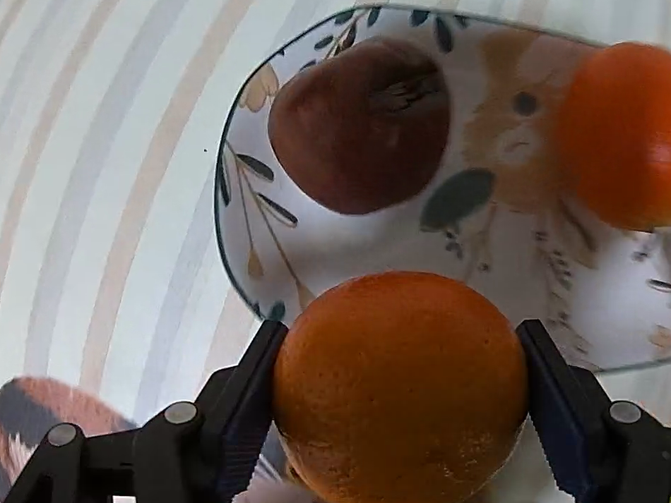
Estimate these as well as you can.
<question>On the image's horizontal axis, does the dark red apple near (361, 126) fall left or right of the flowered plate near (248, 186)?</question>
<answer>right</answer>
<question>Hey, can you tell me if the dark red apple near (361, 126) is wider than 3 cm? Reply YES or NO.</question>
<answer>YES</answer>
